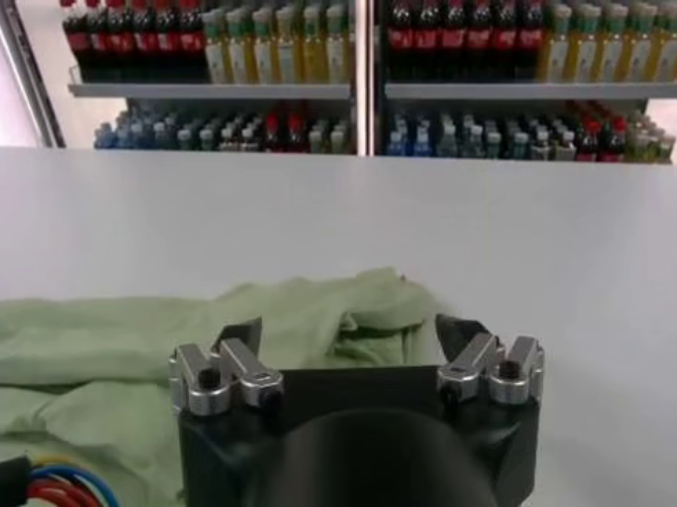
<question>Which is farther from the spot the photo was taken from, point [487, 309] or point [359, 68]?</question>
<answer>Point [359, 68]</answer>
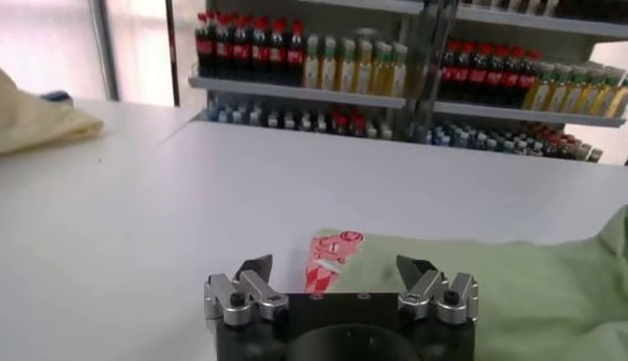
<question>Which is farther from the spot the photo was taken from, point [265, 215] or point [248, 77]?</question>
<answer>Point [248, 77]</answer>
